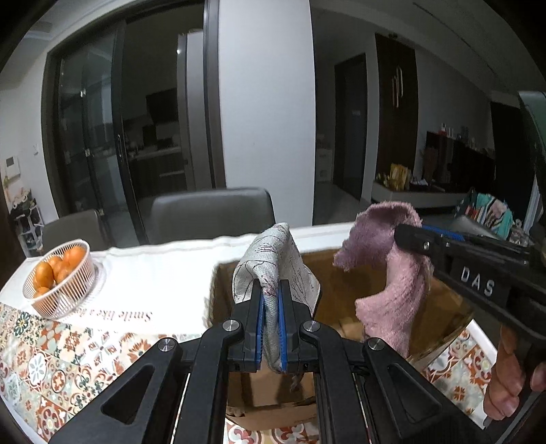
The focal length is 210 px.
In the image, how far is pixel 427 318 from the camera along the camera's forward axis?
0.182 meters

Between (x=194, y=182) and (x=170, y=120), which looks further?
(x=170, y=120)

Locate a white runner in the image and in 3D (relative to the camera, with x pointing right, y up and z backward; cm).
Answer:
(153, 272), at (-26.6, -9.1, -41.8)

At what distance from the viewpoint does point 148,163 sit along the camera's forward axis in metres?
2.776

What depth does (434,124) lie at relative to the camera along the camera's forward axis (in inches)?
75.25

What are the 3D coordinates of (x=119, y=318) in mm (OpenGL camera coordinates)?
(-284, -162, -294)

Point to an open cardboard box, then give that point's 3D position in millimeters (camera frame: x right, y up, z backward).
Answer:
(328,283), at (69, -62, -240)

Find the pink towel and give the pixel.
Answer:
(392, 272)

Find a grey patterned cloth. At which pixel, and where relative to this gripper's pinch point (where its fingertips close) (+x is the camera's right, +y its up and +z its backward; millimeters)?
[273,263], offset (2, 16, 4)

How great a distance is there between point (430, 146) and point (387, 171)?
2.406ft

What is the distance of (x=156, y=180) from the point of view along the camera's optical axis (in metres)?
2.902

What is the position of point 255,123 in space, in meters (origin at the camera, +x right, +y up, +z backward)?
(-0.091, 0.643, -1.122)

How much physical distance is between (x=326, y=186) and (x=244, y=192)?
2.958 meters

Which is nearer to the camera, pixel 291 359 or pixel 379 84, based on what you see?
pixel 291 359

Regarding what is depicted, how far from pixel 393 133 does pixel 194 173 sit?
2184 mm

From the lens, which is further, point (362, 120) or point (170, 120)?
point (170, 120)

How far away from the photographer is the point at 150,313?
318 mm

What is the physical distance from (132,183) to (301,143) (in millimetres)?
1221

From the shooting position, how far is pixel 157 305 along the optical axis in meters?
0.335

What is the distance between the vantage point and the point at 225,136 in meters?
1.132

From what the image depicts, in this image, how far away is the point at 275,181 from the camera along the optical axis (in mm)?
1324
